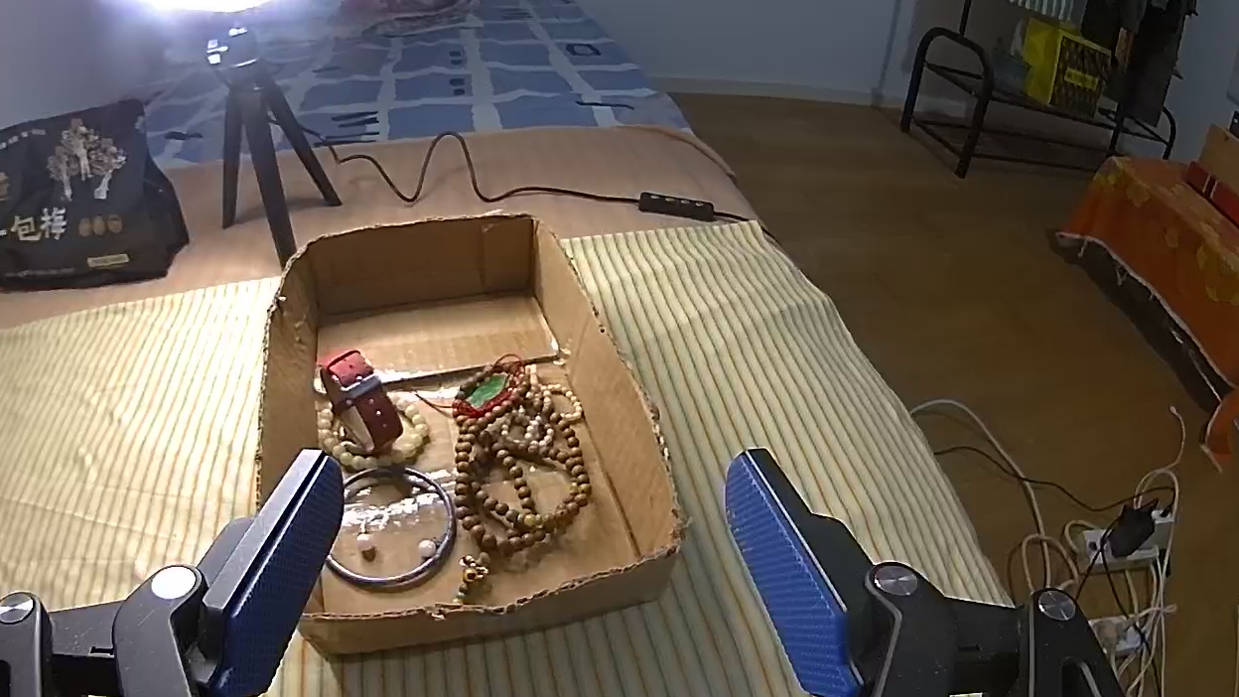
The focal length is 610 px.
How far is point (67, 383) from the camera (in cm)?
35.4
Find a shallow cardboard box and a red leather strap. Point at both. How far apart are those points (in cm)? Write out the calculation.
Shallow cardboard box: pixel (434, 300), depth ≈ 42.6 cm
Red leather strap: pixel (350, 385), depth ≈ 28.9 cm
Difference in the image plane ≈ 4.5 cm
Depth difference = 42.6 - 28.9 = 13.7 cm
Straight-line distance = √(difference in the image plane² + depth difference²) = √(4.5² + 13.7²) = 14.4 cm
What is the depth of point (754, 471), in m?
0.101
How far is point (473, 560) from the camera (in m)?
0.265
